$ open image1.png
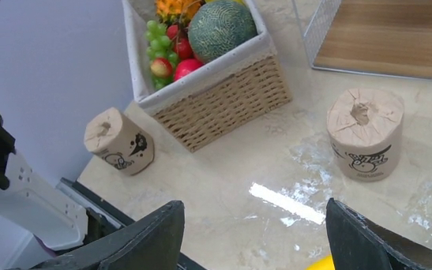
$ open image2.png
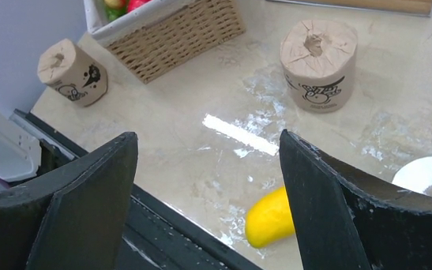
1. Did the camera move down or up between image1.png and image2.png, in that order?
down
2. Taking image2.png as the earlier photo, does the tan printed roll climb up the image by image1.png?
no
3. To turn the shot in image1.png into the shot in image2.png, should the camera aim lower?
yes
